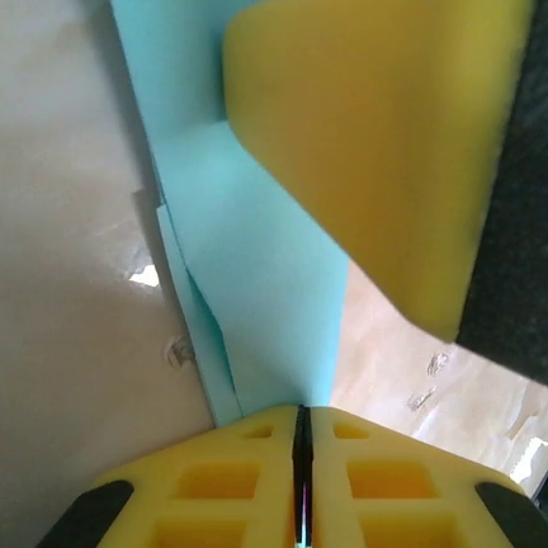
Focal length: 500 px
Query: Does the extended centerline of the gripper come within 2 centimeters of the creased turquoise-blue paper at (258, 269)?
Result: No
